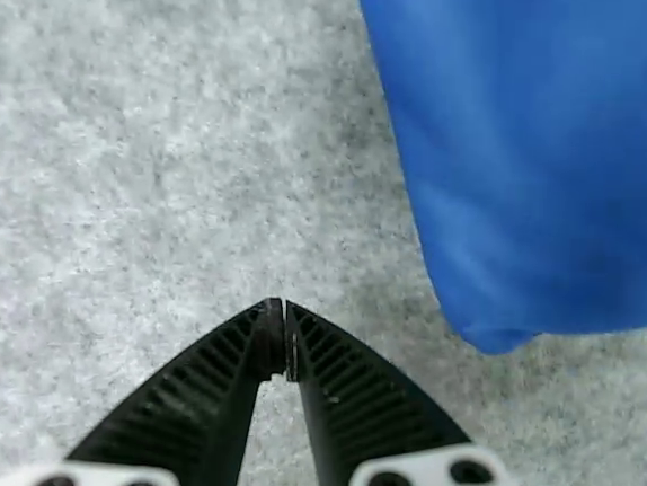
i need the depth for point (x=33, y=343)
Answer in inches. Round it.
~7 inches
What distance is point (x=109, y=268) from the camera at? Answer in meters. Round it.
~0.16 meters
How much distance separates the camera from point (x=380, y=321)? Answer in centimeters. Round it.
~17 centimeters
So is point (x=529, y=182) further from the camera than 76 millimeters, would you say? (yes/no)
yes
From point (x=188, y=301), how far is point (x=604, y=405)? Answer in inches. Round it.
~6 inches
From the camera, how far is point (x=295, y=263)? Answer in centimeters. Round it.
~16 centimeters
